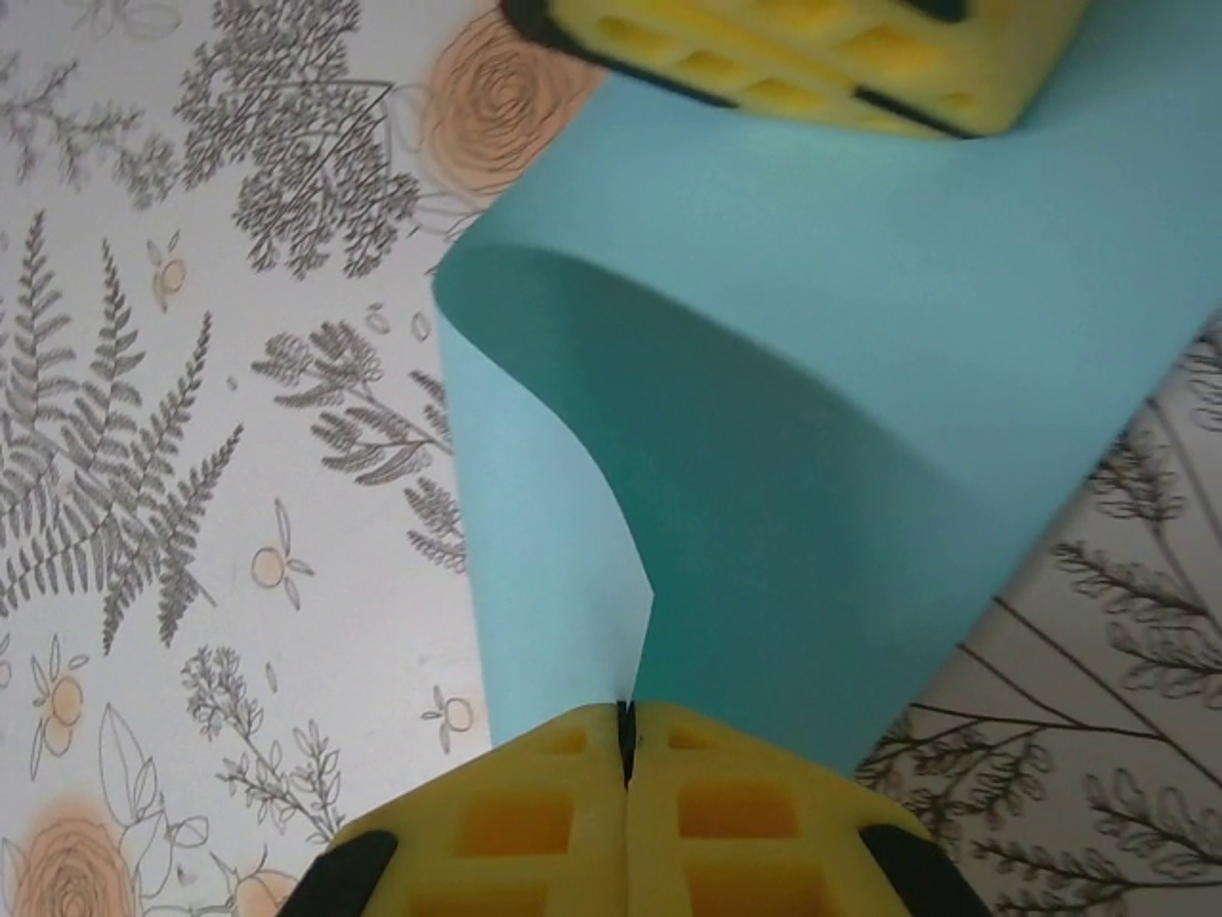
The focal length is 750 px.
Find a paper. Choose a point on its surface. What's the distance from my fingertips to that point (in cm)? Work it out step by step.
Where the fingertips would meet: pixel (626, 742), depth ≈ 9.3 cm
Paper: pixel (812, 342), depth ≈ 11.2 cm
Ahead = object depth - fingertip depth = 11.2 - 9.3 = 1.9 cm
Right of the fingertips ≈ 2.8 cm
Down from the fingertips ≈ -5.3 cm
Total distance = √(ahead² + right² + down²) = √(1.9² + 2.8² + (-5.3)²) = 6.3 cm
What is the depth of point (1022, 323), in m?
0.101
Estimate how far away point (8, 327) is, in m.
0.191
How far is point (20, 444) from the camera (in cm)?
18.5
